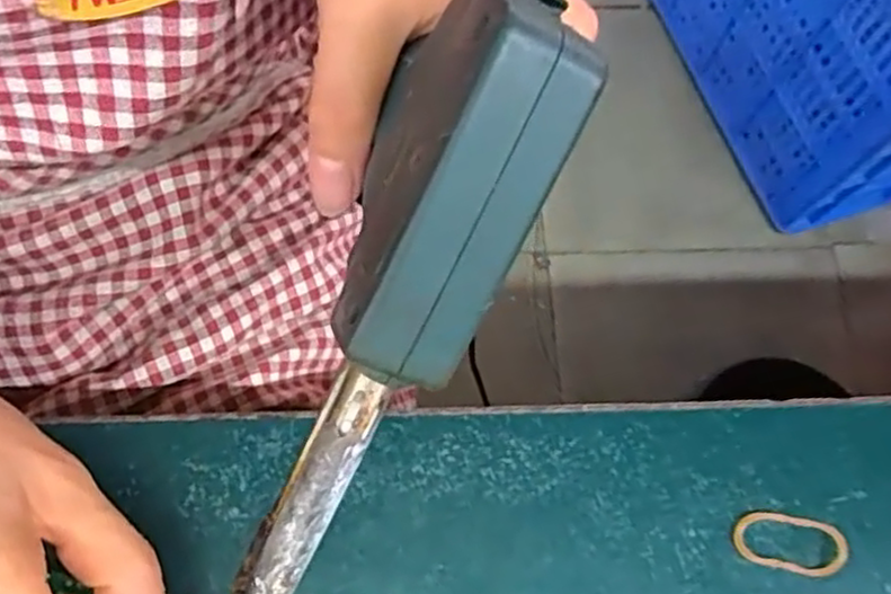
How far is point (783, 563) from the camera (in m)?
0.248
